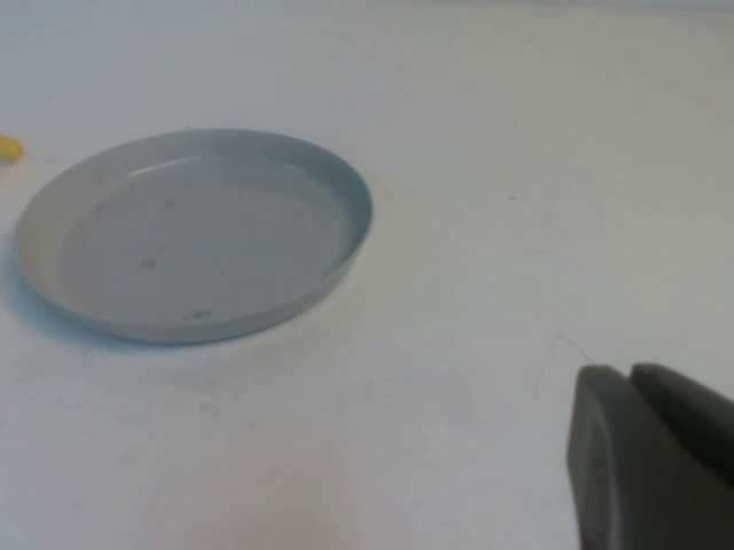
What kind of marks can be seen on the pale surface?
Faint scratches and scuffs
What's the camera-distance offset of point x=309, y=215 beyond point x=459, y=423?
10.3 centimetres
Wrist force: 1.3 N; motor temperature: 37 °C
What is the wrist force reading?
The wrist force reads 1.3 N.
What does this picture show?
A shallow, round grey dish sits empty on a pale surface, with a bit of something yellow at the left edge and dark gripper parts at the lower right.
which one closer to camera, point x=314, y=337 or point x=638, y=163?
Point x=314, y=337
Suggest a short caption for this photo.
Empty round tray on a white table
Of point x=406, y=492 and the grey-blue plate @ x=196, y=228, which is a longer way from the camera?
The grey-blue plate @ x=196, y=228
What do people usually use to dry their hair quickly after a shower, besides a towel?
A hair dryer
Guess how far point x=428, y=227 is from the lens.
40.8 centimetres
